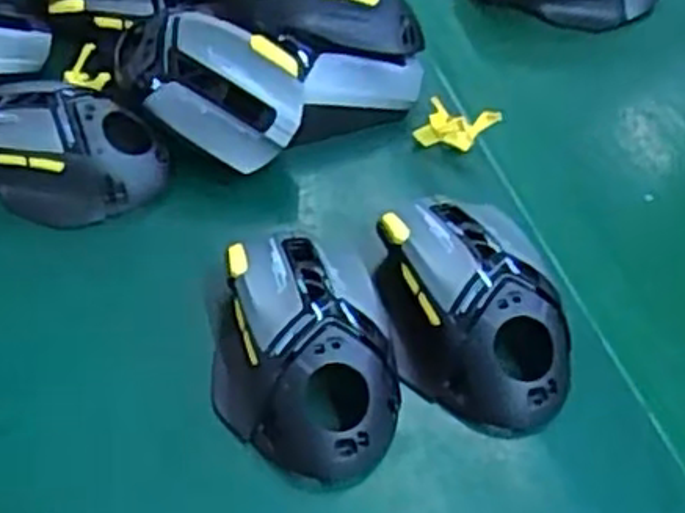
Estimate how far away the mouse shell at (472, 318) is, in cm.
40.6
